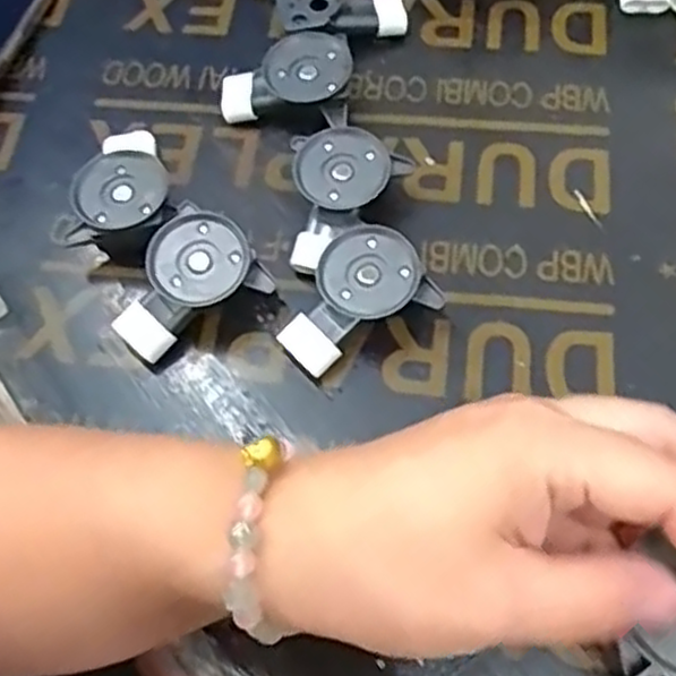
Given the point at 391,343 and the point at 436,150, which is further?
the point at 436,150

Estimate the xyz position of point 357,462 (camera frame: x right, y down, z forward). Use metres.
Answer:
(0.006, 0.036, 0.235)

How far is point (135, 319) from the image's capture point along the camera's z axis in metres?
0.352

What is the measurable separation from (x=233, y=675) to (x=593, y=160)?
0.278 meters

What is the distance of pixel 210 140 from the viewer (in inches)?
16.05

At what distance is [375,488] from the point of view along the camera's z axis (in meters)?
0.222

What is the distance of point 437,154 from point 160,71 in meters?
0.157

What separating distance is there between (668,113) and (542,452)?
25.5cm

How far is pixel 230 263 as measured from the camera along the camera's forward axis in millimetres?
347

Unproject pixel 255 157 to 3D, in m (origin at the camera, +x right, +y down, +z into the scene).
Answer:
(-0.041, -0.090, 0.400)

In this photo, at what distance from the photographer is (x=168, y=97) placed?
0.421 meters

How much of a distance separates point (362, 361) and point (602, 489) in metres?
0.154

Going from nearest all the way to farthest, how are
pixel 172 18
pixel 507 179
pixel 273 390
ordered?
pixel 273 390 < pixel 507 179 < pixel 172 18

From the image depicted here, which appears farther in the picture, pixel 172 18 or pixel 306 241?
pixel 172 18

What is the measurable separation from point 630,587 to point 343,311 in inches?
6.32

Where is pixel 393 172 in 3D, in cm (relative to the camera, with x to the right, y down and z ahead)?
(2.6, -7.6, 36.7)

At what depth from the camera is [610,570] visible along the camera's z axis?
0.222 meters

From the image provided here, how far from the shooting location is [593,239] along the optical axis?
14.50 inches

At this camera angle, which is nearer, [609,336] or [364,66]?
[609,336]

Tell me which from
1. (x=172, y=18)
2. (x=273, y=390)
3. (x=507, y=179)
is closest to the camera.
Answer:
(x=273, y=390)

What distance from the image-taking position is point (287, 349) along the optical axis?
13.62 inches

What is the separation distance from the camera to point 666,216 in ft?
1.214

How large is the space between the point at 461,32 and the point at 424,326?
6.94 inches
